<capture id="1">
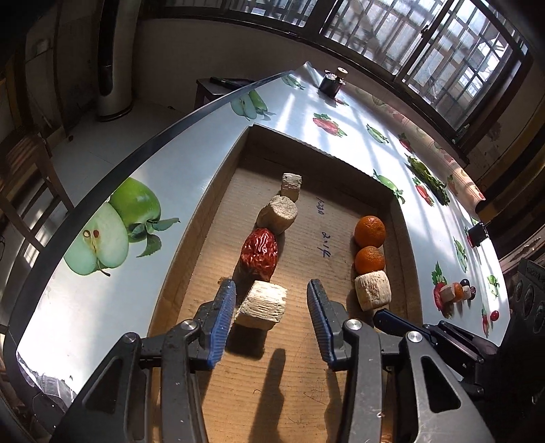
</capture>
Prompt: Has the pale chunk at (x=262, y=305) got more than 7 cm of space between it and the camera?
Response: yes

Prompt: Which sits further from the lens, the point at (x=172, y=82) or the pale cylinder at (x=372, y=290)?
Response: the point at (x=172, y=82)

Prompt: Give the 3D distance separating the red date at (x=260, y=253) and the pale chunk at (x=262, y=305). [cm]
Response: 3.7 cm

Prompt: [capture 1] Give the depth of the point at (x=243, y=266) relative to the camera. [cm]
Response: 14.0 cm

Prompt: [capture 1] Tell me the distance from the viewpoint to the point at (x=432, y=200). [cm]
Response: 38.5 cm

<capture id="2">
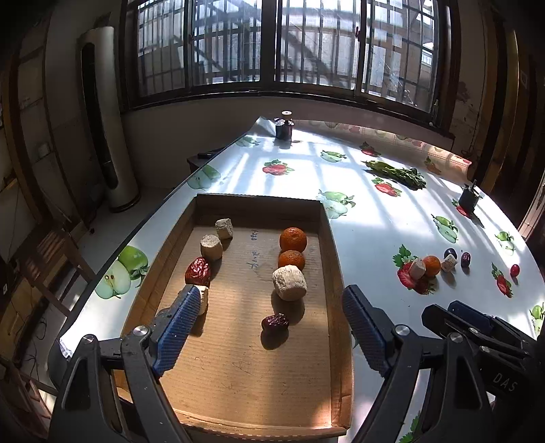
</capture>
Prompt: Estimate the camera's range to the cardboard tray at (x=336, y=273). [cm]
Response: 22.0 cm

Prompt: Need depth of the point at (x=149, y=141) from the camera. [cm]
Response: 147.7 cm

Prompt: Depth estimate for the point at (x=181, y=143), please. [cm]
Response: 145.6 cm

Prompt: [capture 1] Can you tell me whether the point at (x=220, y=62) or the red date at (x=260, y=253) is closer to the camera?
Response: the red date at (x=260, y=253)

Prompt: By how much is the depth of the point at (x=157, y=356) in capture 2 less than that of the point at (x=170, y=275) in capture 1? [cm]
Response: 4.2 cm

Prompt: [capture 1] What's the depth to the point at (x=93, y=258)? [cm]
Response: 10.7 cm

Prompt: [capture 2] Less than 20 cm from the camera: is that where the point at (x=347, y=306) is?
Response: yes

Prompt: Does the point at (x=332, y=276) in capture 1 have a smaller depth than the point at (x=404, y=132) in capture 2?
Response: yes

